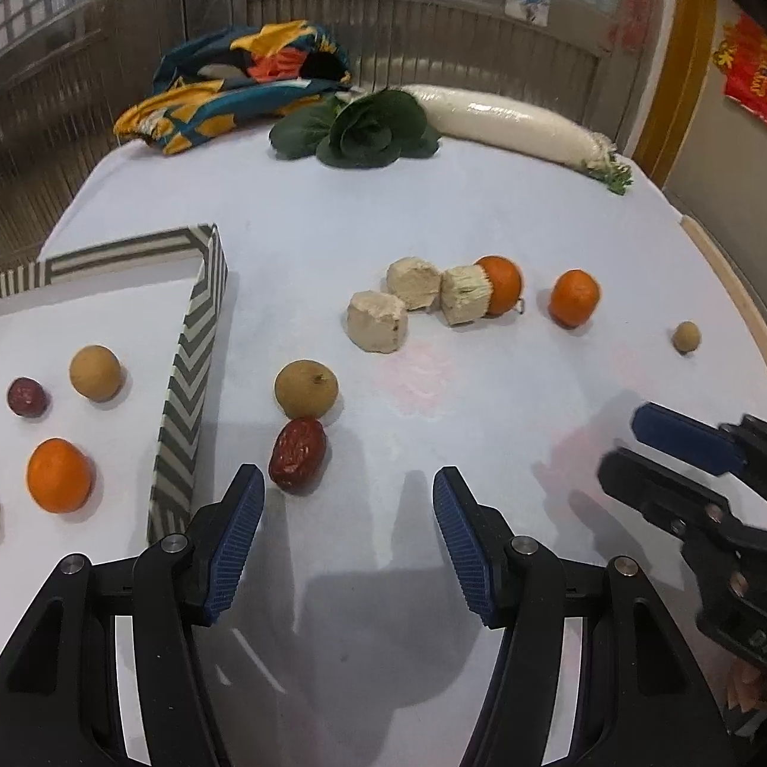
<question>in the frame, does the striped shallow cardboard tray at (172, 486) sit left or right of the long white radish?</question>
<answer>left</answer>
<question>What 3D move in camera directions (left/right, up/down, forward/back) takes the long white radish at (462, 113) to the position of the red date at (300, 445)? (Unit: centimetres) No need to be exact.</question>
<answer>left by 15; down by 33; back by 18</answer>
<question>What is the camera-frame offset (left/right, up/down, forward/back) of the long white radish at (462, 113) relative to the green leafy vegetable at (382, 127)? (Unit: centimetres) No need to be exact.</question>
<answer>right by 10; up by 5; forward by 2</answer>
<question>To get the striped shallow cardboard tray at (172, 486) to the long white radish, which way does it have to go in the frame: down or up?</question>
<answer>up</answer>
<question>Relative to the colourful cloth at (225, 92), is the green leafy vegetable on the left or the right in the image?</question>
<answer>right</answer>
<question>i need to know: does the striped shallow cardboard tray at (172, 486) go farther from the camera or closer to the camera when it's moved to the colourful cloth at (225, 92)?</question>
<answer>farther</answer>
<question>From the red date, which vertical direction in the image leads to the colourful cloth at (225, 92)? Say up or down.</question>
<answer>up</answer>
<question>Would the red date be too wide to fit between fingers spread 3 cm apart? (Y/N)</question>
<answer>N</answer>
